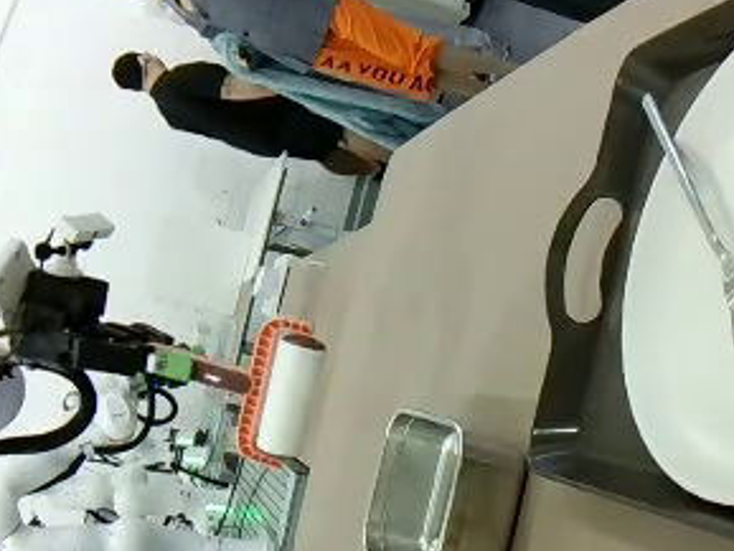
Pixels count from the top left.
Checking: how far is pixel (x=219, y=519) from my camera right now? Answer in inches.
114.6 inches

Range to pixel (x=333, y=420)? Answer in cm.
118.8 centimeters

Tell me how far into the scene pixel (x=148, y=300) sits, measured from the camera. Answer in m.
4.768 meters

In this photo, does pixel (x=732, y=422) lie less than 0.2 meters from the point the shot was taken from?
no

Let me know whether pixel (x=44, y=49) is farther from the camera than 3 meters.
yes

